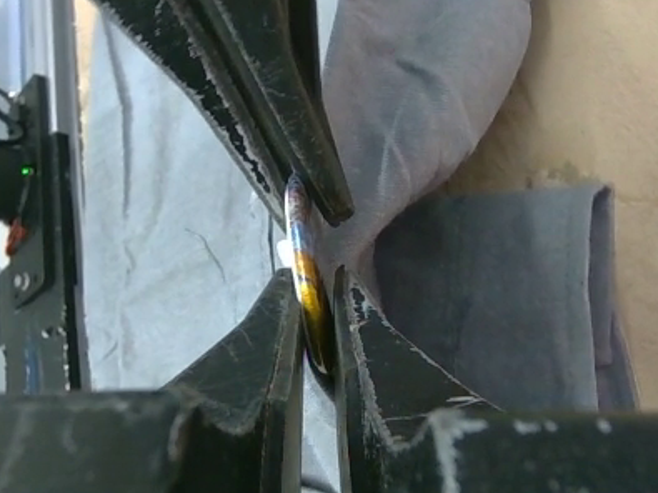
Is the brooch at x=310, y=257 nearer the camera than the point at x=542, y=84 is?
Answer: Yes.
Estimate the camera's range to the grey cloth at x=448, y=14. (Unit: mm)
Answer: 218 mm.
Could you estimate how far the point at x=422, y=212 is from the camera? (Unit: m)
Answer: 0.246 m.
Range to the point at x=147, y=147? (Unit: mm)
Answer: 406 mm.
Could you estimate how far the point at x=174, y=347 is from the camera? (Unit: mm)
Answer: 362 mm.
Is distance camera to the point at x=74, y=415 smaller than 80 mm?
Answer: Yes.
